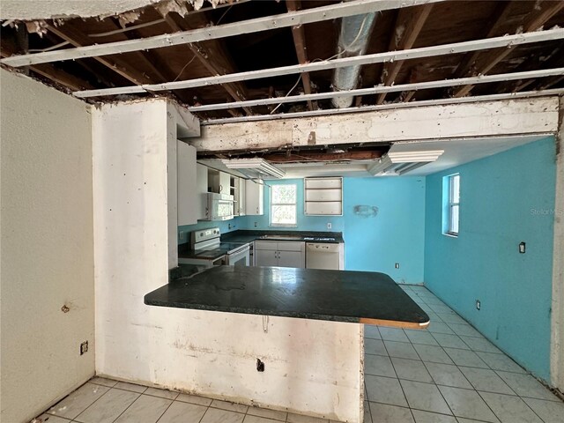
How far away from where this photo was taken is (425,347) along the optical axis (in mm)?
2436

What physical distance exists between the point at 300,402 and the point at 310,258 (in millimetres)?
2642

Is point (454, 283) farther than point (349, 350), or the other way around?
point (454, 283)

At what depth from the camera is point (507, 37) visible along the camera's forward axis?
3.36 feet

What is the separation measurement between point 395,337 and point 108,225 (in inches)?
129

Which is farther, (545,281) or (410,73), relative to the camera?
(545,281)

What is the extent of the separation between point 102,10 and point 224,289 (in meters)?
1.57

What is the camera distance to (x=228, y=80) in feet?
4.49

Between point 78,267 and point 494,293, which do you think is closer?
point 78,267

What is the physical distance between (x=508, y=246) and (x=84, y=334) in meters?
4.11

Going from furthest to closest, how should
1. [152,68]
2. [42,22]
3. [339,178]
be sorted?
1. [339,178]
2. [152,68]
3. [42,22]

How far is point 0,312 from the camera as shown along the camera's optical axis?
137cm

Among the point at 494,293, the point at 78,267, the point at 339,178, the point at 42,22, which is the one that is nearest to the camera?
the point at 42,22

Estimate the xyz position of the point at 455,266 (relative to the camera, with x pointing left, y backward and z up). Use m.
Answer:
(-2.59, -3.24, -0.82)

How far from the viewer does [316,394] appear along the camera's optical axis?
159 centimetres

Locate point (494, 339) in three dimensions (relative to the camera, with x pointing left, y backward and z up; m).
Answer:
(-2.40, -2.45, -1.45)

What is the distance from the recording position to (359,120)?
1.89 metres

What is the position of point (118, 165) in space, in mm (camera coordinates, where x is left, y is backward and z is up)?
(1361, -1807, 385)

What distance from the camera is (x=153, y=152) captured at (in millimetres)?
1724

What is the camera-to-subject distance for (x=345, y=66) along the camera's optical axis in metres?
1.20

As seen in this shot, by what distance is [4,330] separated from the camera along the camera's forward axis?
139 cm

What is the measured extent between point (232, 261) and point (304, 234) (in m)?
1.97

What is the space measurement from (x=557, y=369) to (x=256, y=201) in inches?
161
